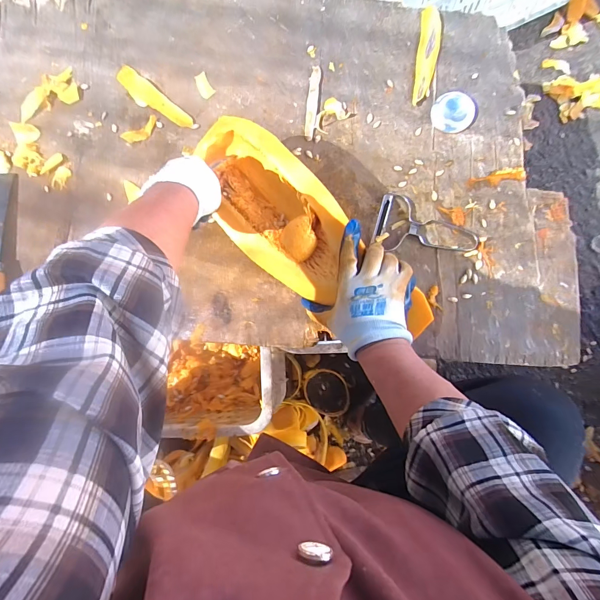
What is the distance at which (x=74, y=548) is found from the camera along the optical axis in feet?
0.391

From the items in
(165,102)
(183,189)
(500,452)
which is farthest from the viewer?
(165,102)

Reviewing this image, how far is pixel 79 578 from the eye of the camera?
0.116m

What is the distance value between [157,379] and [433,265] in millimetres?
423

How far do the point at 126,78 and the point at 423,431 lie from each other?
0.723m

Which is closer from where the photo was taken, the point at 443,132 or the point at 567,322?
the point at 567,322

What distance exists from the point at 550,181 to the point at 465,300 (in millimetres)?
519

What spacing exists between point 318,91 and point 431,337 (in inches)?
17.22

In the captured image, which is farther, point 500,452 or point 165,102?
point 165,102

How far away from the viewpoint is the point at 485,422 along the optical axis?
0.294 metres

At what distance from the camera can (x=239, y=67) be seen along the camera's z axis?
578mm

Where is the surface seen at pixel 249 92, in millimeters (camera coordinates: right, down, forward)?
(-85, -350, 573)

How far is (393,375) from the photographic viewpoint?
1.207 ft

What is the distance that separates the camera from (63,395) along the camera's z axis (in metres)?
0.150

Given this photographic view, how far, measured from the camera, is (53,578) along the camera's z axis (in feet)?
0.358

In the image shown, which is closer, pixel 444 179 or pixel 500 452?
pixel 500 452

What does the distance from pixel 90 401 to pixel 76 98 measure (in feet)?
2.247

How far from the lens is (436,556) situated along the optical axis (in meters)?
0.204

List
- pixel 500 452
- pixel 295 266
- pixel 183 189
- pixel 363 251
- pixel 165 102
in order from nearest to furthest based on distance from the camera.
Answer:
pixel 500 452 < pixel 183 189 < pixel 363 251 < pixel 295 266 < pixel 165 102

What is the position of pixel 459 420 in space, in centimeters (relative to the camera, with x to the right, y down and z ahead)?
(14.0, 10.6, 29.9)

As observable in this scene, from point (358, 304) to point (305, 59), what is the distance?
1.451 feet

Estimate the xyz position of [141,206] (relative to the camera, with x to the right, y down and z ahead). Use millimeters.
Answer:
(-141, -82, 302)

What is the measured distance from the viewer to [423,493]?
30.4cm
